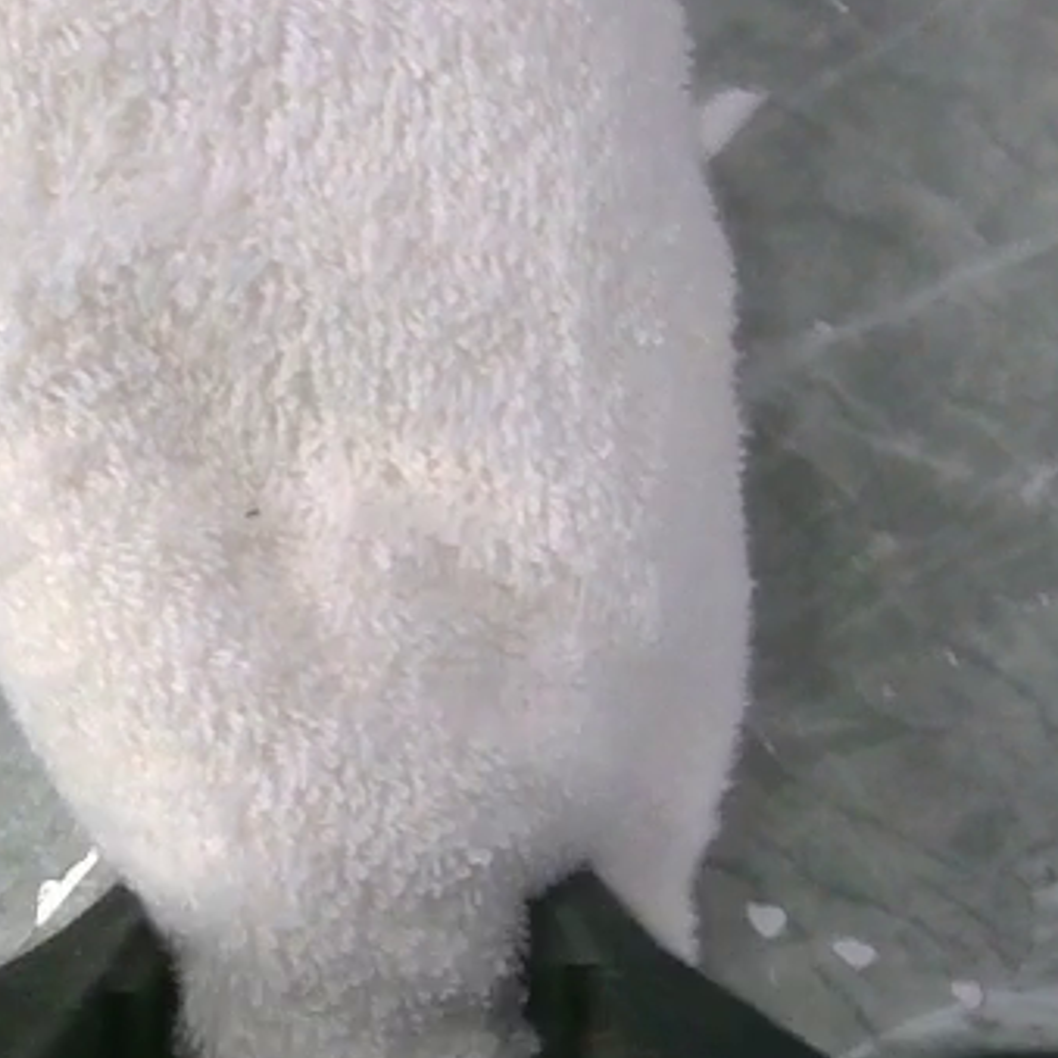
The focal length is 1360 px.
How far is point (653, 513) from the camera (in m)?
0.122
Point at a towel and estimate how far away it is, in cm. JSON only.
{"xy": [301, 426], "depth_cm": 11.6}
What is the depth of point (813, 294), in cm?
16.0
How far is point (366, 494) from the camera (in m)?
0.117
